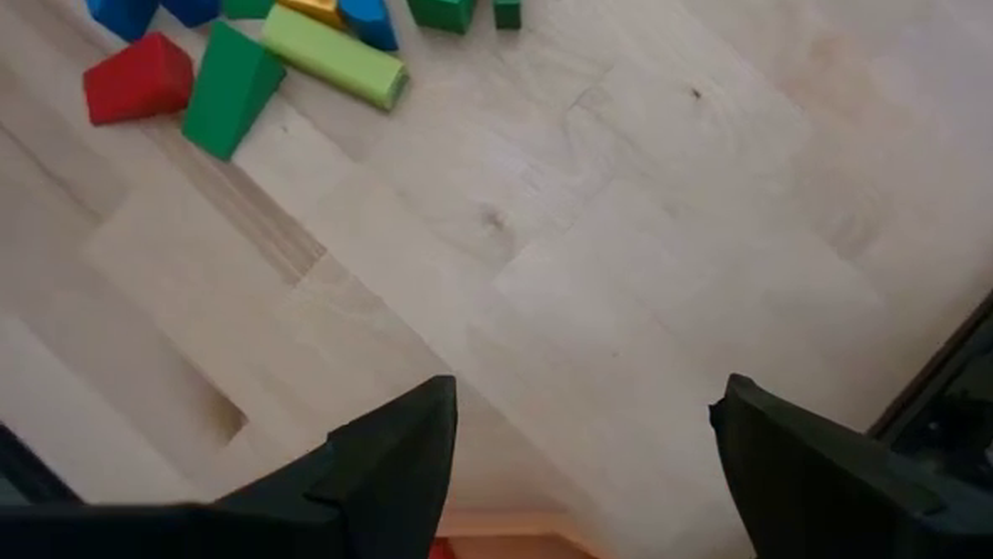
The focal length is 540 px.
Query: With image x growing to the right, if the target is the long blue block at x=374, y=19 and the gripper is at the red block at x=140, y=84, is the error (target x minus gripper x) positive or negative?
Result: positive
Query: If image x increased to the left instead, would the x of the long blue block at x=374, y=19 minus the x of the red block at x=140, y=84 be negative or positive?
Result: negative
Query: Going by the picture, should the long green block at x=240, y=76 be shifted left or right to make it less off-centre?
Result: right
